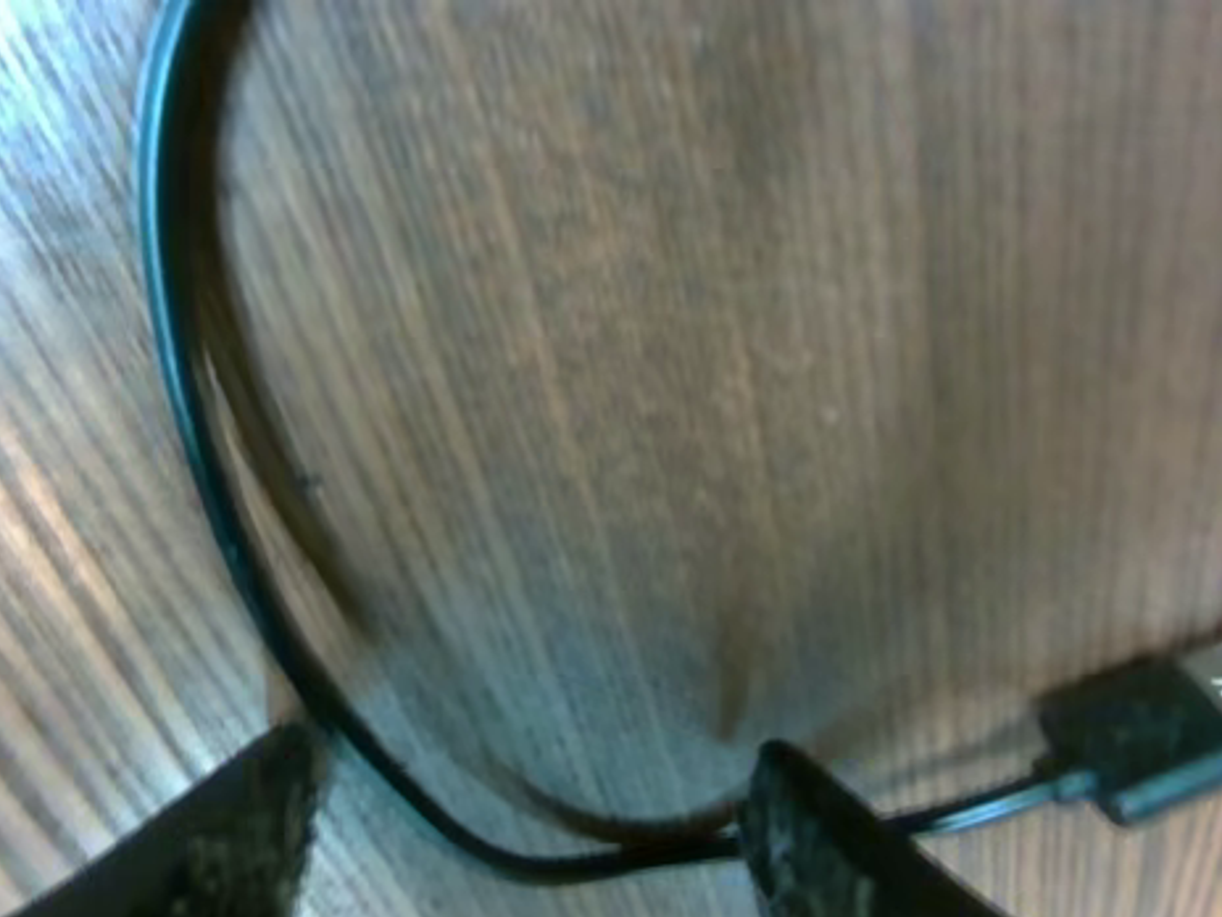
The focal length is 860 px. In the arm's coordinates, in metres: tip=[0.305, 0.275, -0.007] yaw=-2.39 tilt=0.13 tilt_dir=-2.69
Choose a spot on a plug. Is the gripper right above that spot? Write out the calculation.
Plug: at (1165, 728)
Going straight down, the gripper lands at: (524, 736)
Error right in the picture ≈ 0.077 m
Error up in the picture ≈ 0.000 m
Picture right, in the arm's axes = (cos(yaw), sin(yaw)) = (cos(-2.39), sin(-2.39)) = (-0.731, -0.683)
Picture up, in the arm's axes = (-sin(yaw), cos(yaw)) = (0.683, -0.731)
Move = error right × picture right + error up × picture up = 0.077 × (-0.731, -0.683) + 0.000 × (0.683, -0.731) = (-0.056, -0.053) m
Target = tip + move = (0.305, 0.275) + (-0.056, -0.053) = (0.249, 0.222) m
Distance to move = √((-0.056)² + (-0.053)²) = 0.077 m
Lined up (within 0.02 m)? 0.077 ≥ 0.02, so no
